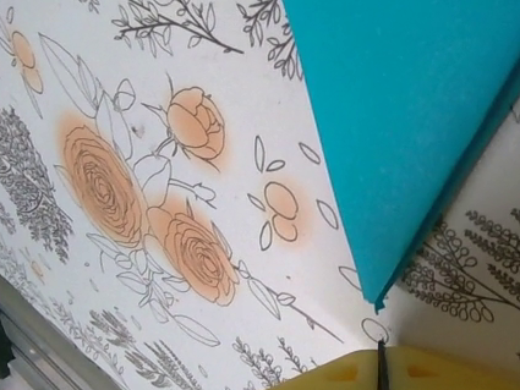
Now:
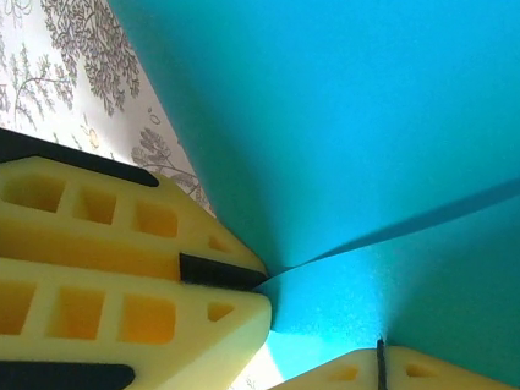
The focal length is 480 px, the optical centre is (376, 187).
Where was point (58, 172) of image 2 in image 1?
out of view
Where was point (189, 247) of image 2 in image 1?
out of view
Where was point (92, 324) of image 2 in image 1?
out of view
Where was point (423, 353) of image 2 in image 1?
moved
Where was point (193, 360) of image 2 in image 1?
out of view
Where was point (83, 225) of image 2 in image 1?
out of view
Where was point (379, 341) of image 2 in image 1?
moved
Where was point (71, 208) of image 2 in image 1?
out of view
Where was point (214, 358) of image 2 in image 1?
out of view
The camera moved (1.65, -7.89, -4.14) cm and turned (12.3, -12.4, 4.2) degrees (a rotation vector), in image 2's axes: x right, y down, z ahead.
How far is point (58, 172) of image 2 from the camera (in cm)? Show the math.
Match in image 1: out of view, so can't triangulate
Depth by eye ≈ 10.2 cm
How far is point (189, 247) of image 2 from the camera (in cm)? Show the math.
Match in image 1: out of view, so can't triangulate
Depth by eye ≈ 10.6 cm
